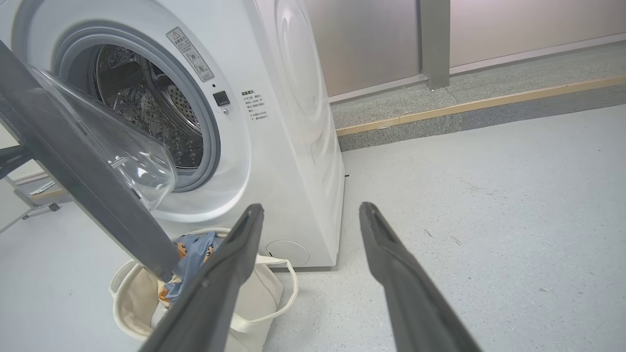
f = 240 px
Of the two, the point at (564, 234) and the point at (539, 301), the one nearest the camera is the point at (539, 301).
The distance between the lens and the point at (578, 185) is 628 mm.
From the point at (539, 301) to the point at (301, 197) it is 510 mm.
